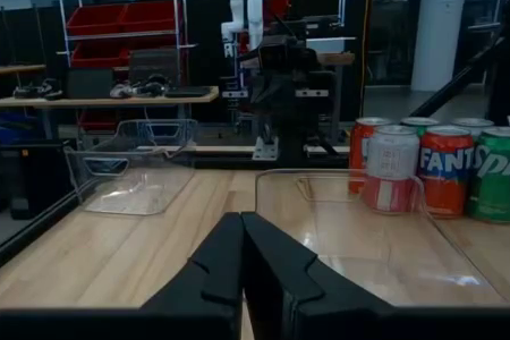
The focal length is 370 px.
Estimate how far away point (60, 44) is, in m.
3.925
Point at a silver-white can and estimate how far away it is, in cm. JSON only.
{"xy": [393, 151], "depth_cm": 51.5}
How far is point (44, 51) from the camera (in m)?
3.931
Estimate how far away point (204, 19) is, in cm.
360.7
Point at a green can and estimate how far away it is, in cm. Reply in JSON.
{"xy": [507, 146], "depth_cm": 45.9}
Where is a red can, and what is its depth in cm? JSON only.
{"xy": [445, 144], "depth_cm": 48.2}
